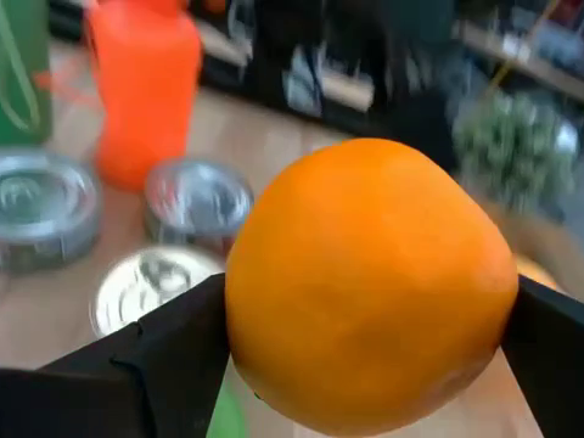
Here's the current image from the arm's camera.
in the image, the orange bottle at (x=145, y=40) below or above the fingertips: Above
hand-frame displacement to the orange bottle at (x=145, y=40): Left by 12.6 cm / up by 7.6 cm / forward by 18.1 cm
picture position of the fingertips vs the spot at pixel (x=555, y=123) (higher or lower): Lower
